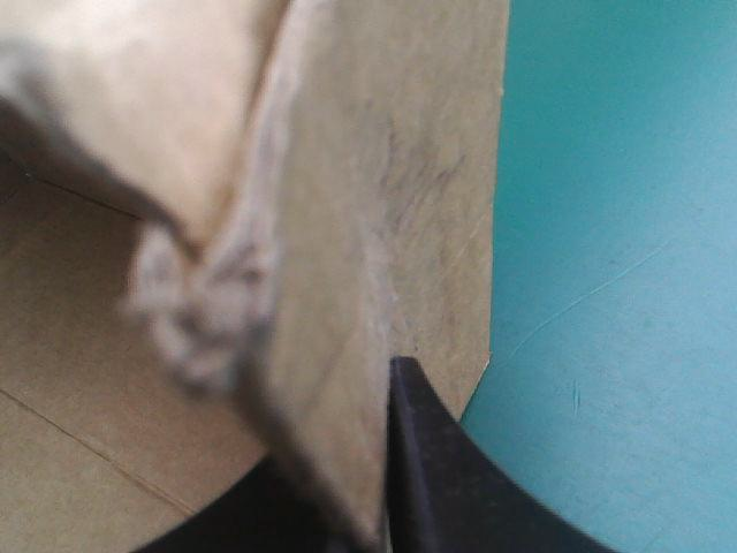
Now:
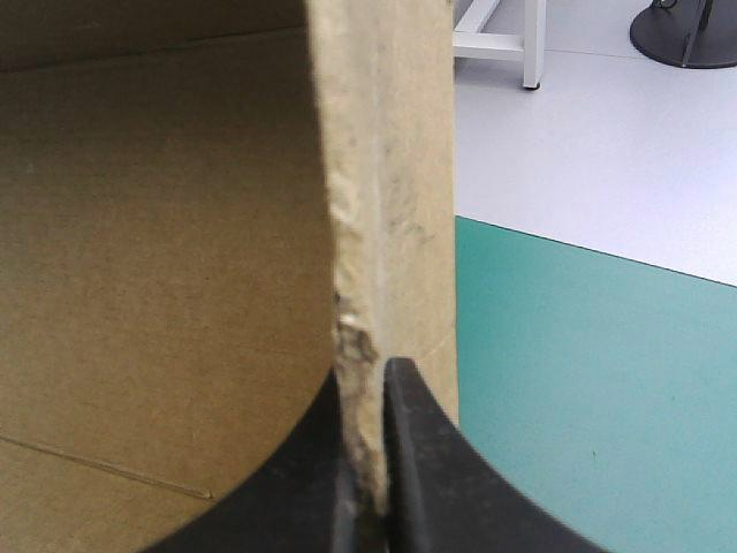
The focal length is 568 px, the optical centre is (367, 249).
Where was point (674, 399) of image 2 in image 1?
out of view
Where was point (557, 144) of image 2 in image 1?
out of view
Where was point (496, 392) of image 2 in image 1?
[697, 44]
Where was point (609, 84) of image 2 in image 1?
out of view
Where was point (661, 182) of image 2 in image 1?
out of view
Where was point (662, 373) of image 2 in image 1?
out of view
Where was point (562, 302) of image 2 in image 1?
out of view
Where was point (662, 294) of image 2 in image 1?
out of view
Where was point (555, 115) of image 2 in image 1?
out of view
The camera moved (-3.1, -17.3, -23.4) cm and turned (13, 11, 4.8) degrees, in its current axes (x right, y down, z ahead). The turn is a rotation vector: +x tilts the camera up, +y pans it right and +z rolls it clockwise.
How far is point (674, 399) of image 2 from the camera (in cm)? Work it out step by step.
Same point in image 1: out of view, so can't triangulate
Depth ~ 50.1 cm
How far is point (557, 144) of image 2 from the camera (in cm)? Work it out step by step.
Same point in image 1: out of view, so can't triangulate
Depth ~ 199.9 cm
